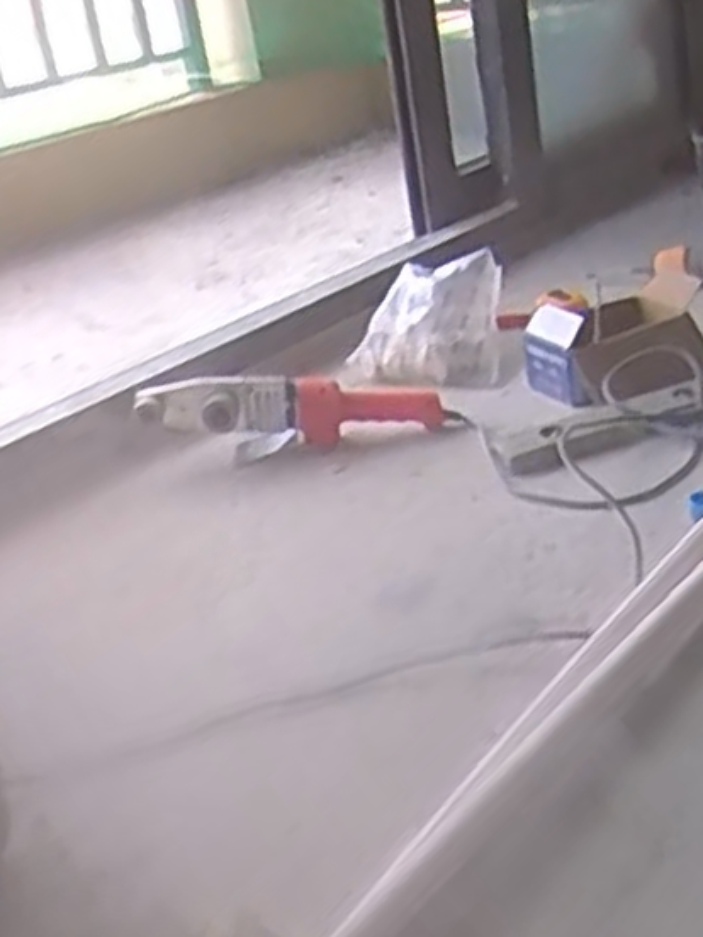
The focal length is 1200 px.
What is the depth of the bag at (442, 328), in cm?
150.6
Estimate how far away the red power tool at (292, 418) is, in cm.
134.2
